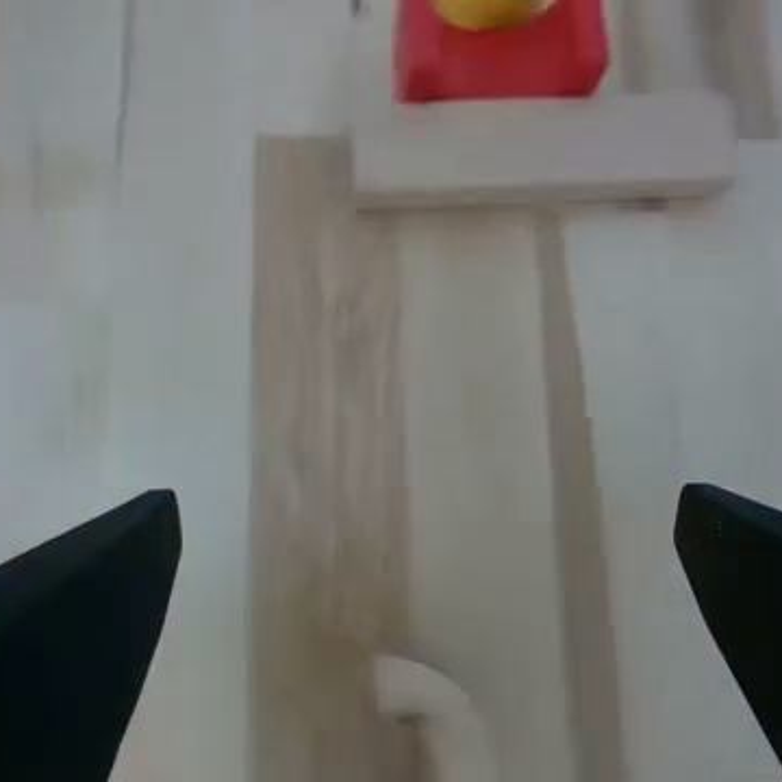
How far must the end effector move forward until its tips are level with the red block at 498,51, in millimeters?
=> Around 144 millimeters.
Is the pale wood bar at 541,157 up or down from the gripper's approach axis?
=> Up.
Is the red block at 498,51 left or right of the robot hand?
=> Right.
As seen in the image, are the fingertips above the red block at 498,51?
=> No.
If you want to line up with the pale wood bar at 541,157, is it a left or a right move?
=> Right.
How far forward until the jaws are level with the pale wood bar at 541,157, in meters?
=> Around 0.137 meters.
